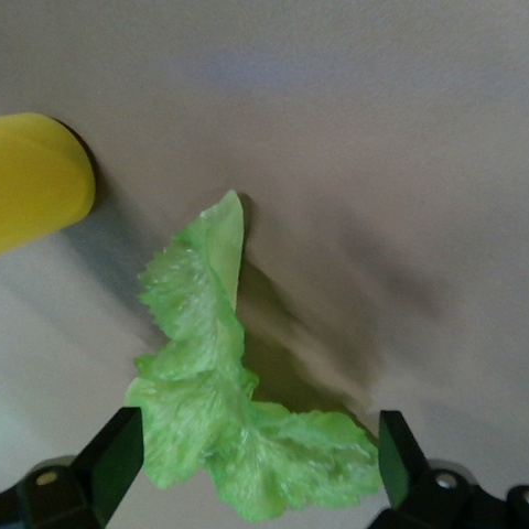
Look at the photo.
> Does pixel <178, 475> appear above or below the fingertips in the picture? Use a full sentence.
In the picture, pixel <178, 475> is below the fingertips.
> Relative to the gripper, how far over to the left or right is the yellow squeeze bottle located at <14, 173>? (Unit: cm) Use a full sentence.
In the left-right direction, the yellow squeeze bottle located at <14, 173> is displaced from the claw by 8.5 cm to the left.
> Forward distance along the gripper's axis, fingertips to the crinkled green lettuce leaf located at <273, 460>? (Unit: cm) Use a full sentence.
To be level with the crinkled green lettuce leaf located at <273, 460>, the gripper must still advance 2.9 cm.
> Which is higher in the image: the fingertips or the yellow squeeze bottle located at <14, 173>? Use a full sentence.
In the image, the yellow squeeze bottle located at <14, 173> appears higher than the fingertips.
